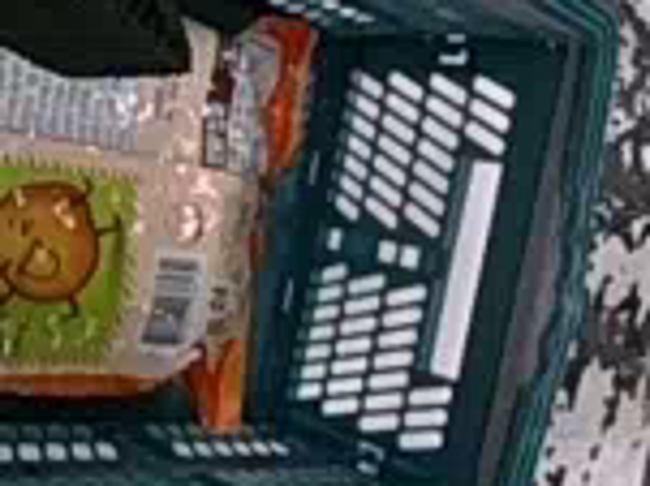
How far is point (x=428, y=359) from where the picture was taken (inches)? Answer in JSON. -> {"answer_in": 15.1}
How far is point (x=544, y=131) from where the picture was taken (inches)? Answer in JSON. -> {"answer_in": 13.6}
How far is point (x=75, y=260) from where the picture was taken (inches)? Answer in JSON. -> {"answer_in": 12.8}
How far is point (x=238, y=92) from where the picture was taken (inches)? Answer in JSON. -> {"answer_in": 14.2}
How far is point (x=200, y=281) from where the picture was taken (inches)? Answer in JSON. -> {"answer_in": 13.9}
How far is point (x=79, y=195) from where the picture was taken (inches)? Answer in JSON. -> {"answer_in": 12.8}
